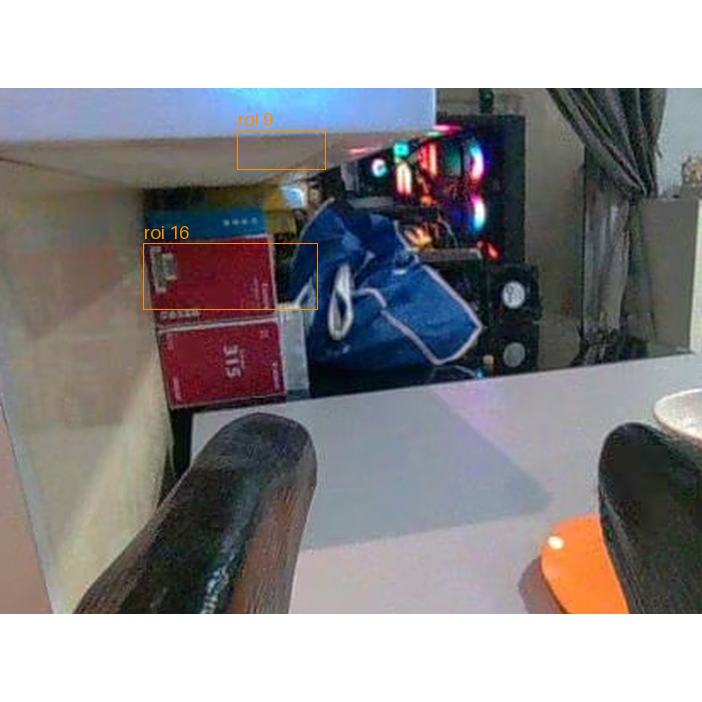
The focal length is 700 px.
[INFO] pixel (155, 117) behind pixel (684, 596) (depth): 22.3 cm.
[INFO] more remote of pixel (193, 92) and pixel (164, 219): Pixel (164, 219).
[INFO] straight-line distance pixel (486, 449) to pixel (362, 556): 22.4 cm.
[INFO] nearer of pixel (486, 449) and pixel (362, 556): Pixel (362, 556).
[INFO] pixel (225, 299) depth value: 89.0 cm.
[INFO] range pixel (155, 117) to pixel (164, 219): 62.3 cm.
